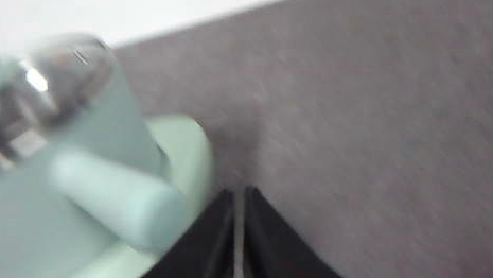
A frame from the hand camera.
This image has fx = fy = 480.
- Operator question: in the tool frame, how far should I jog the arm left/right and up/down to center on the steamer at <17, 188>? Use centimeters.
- left 11.4 cm; down 6.5 cm
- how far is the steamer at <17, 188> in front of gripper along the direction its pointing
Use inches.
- 4.3 in
